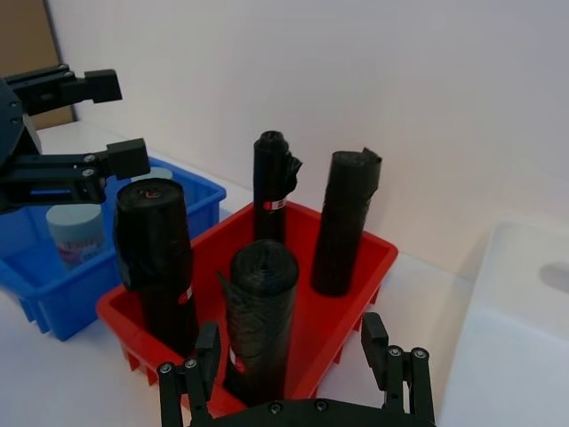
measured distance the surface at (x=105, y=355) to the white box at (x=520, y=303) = 416 mm
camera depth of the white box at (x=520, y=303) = 368 mm
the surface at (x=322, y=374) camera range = 241 mm
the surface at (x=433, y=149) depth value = 391 mm
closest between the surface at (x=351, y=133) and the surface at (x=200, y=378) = the surface at (x=200, y=378)
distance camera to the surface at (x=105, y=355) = 312 mm
